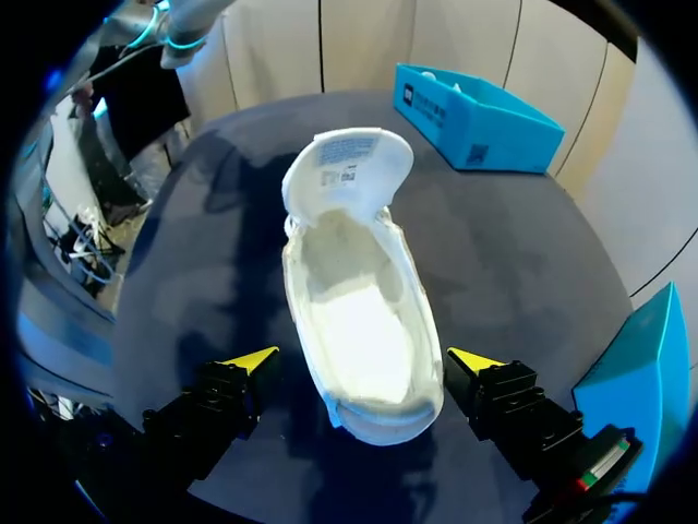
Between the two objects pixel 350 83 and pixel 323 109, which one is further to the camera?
pixel 350 83

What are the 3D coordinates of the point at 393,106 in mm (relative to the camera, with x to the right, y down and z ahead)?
(86, -482, 557)

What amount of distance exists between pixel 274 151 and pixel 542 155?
1.956ft

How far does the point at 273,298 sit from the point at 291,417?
0.419 feet

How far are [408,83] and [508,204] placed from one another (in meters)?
0.387

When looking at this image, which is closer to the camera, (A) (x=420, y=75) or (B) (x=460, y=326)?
(B) (x=460, y=326)

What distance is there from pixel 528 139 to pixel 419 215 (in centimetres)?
31.6

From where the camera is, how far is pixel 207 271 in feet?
0.830

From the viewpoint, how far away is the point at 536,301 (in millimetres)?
239

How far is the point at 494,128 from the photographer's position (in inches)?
11.72

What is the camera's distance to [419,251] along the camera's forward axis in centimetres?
27.4

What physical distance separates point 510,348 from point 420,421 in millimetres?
179

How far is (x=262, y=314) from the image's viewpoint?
8.95 inches

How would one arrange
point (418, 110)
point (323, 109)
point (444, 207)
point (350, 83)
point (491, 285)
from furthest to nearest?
point (350, 83)
point (323, 109)
point (418, 110)
point (444, 207)
point (491, 285)

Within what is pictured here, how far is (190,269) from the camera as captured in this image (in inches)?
10.00

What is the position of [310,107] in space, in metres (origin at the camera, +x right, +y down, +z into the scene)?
(-0.161, -0.482, 0.553)

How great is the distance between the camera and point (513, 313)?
231 mm

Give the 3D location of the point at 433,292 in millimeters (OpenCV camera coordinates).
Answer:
(77, 26, 247)

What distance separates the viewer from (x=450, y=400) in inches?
7.29

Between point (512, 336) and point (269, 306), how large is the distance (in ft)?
0.905

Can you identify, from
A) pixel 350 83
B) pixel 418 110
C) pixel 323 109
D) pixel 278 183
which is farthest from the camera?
pixel 350 83

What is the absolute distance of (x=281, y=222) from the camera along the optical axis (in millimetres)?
297

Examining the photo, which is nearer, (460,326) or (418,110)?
(460,326)
